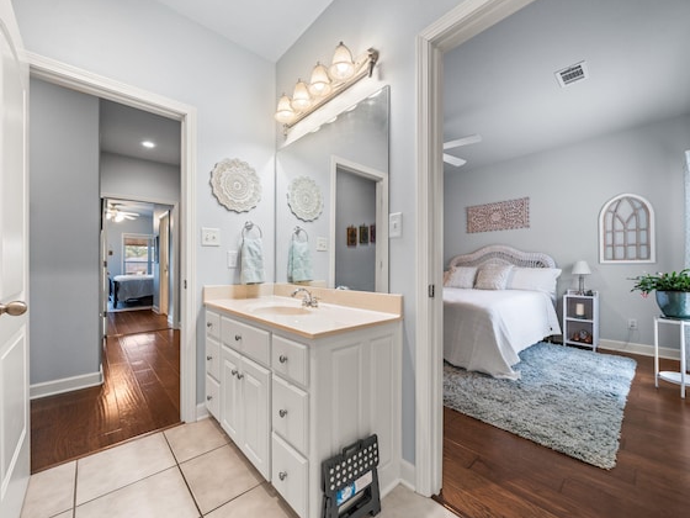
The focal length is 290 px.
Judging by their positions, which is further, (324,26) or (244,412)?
(324,26)

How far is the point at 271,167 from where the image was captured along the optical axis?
2.42 m

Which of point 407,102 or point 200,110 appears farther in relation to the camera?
point 200,110

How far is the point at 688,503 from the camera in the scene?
4.49 feet

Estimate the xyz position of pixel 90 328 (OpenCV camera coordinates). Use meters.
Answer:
(-2.24, 0.61, 2.51)

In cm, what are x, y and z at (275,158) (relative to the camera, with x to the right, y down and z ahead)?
(-59, -84, 245)

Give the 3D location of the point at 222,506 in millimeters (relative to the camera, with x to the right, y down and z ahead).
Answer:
(-541, 1082, 1273)

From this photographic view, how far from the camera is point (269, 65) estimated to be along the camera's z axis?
2.42 metres

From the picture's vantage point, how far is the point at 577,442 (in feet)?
5.90

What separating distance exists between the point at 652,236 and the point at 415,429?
13.2 feet

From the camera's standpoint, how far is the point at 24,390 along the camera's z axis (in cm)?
126

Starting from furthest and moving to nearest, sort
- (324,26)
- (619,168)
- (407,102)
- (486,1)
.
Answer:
1. (619,168)
2. (324,26)
3. (407,102)
4. (486,1)

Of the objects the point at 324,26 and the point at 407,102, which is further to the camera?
the point at 324,26

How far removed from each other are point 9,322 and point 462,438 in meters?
2.26

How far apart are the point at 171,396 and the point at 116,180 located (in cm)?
343

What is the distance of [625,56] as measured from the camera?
238 centimetres

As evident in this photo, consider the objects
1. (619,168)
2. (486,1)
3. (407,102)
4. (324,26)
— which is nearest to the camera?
(486,1)

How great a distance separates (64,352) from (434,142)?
10.6 ft

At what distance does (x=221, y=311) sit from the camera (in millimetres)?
1759

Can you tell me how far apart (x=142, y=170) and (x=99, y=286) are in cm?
252

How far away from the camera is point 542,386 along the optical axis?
2.58 meters

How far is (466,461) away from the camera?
163cm

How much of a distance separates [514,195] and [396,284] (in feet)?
13.5
